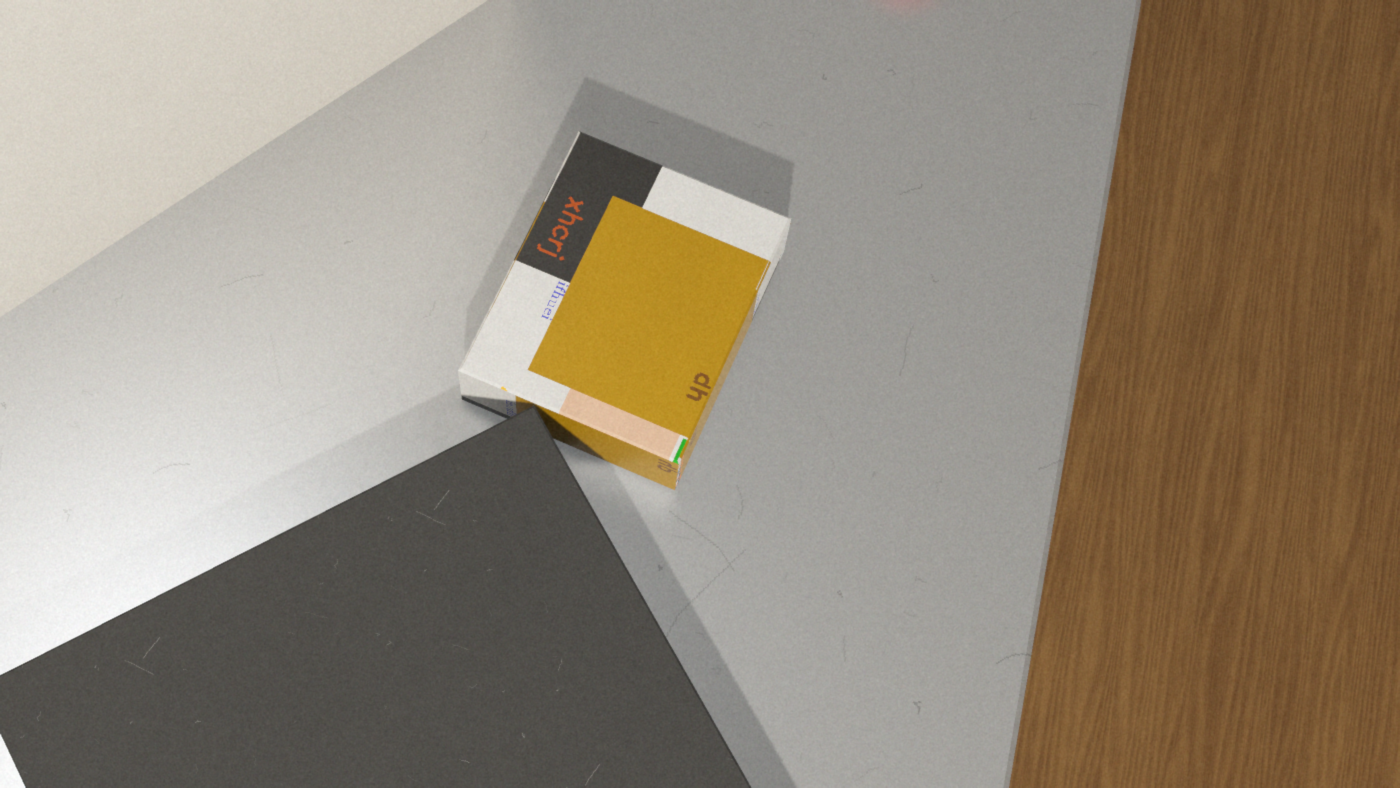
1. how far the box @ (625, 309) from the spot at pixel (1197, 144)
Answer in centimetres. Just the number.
121
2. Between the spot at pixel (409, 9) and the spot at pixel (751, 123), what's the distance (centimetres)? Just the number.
12
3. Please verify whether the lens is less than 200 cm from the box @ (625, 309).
yep
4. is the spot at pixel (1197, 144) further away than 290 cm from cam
nope
